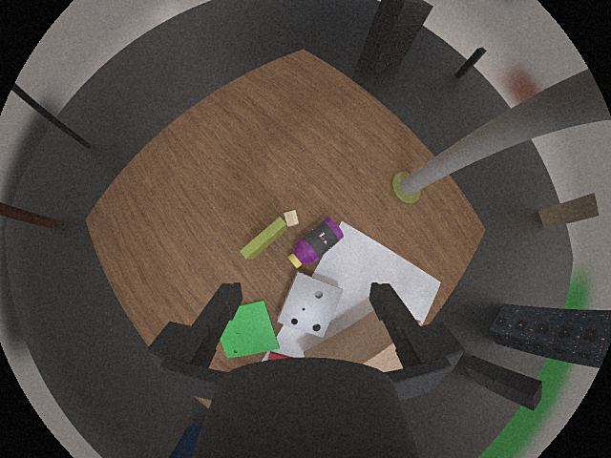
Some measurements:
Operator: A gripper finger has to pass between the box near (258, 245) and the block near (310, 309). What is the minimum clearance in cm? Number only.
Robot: 8
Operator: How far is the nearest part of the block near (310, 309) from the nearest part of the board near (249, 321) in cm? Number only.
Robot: 2
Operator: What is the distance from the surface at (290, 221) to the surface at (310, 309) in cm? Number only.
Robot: 19
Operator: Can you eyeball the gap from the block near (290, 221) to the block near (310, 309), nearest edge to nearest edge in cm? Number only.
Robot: 10
